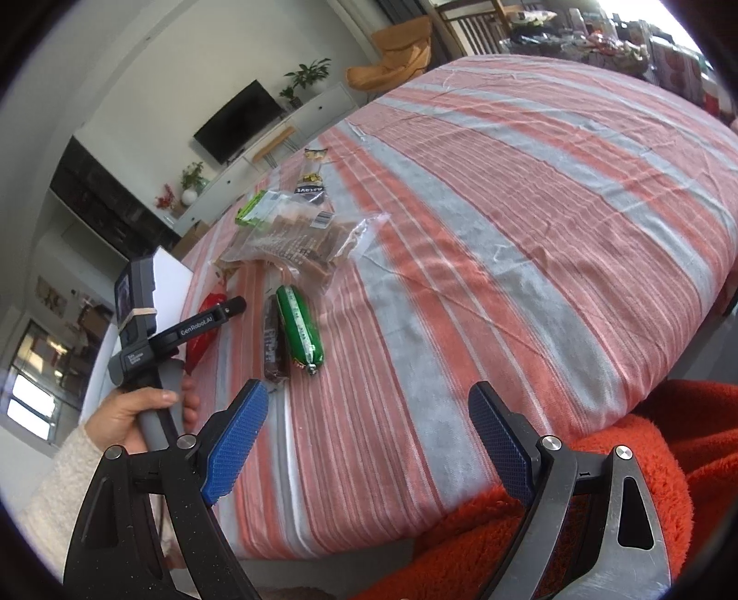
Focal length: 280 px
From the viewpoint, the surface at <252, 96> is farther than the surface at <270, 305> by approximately 1.871m.
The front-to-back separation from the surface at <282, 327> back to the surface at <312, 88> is 1.953m.
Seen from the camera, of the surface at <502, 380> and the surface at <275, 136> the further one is the surface at <275, 136>.
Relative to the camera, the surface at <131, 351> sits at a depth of 0.189m.
